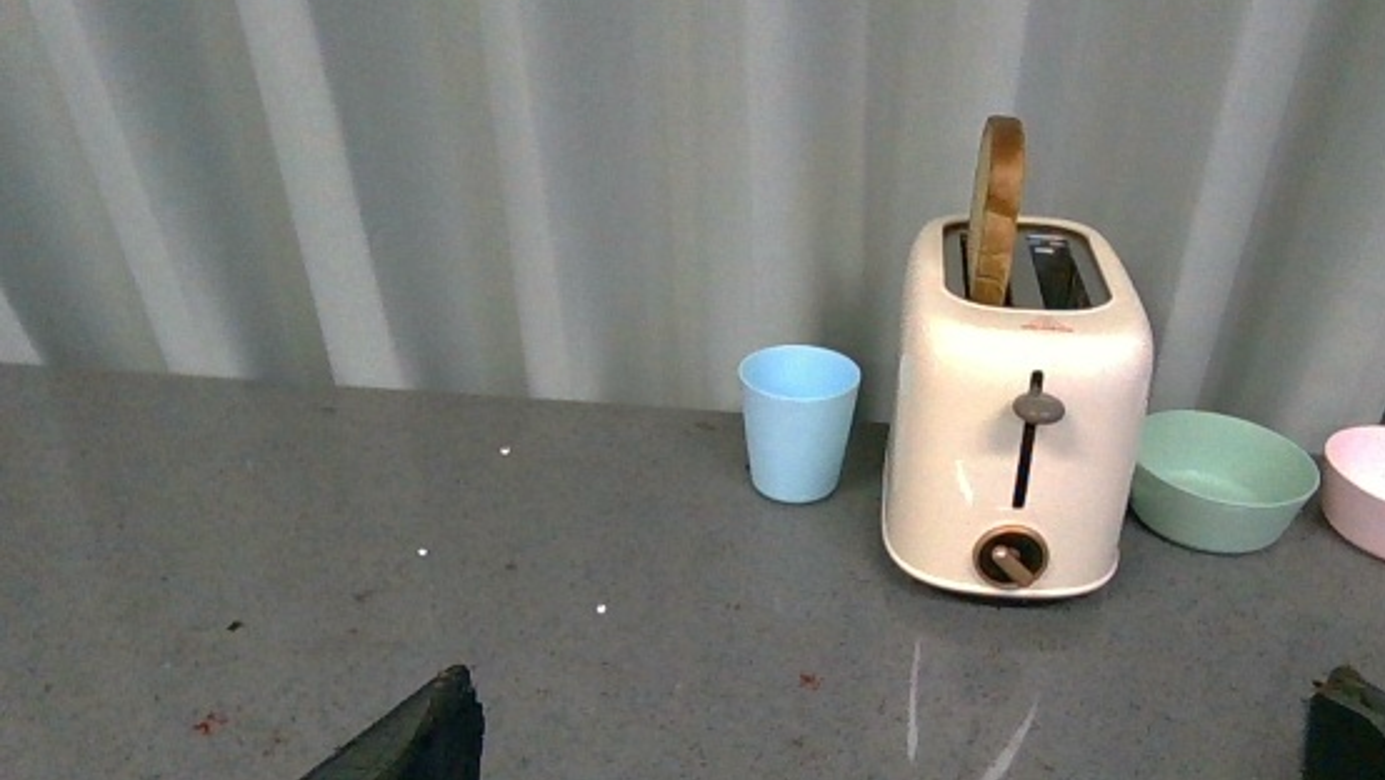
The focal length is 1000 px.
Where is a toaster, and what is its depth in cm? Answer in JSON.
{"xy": [1018, 393], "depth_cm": 48.8}
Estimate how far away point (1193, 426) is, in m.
0.707
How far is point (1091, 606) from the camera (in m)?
0.572
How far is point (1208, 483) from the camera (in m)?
0.693
